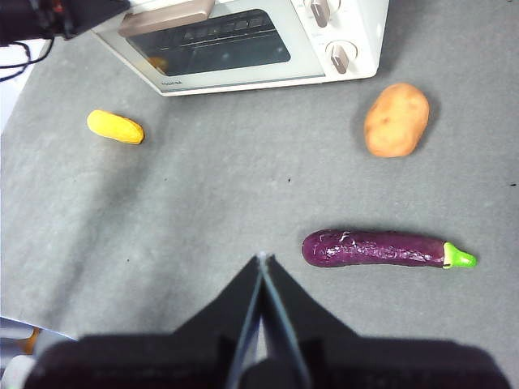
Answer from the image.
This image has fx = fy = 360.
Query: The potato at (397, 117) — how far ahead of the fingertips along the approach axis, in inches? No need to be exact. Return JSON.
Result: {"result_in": 11}
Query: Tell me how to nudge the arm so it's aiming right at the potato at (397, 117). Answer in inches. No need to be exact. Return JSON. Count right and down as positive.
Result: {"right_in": 6, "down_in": 0}
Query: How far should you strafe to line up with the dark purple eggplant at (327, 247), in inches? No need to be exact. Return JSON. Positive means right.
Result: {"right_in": 3}
